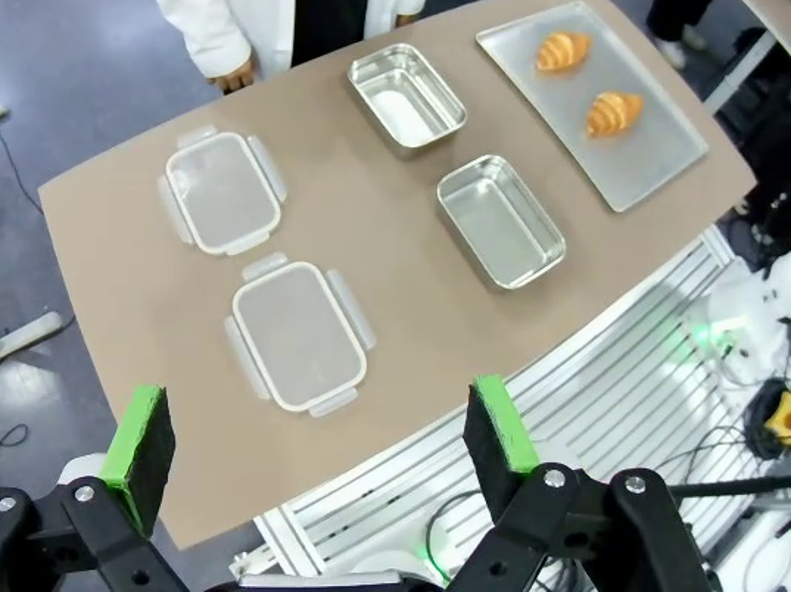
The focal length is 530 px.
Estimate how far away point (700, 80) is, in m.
2.012
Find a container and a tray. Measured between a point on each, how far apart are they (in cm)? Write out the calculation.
Container: at (416, 112), depth ≈ 84.0 cm
Tray: at (629, 165), depth ≈ 80.8 cm
Offset across the image ≈ 38.6 cm
Depth offset = 84.0 − 80.8 = 3.2 cm
Straight-line distance = √(offset across the image² + depth offset²) = √(38.6² + 3.2²) = 38.7 cm
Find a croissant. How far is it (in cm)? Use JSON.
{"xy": [563, 50], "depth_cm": 84.8}
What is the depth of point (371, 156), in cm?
80.8
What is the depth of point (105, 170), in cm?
80.1
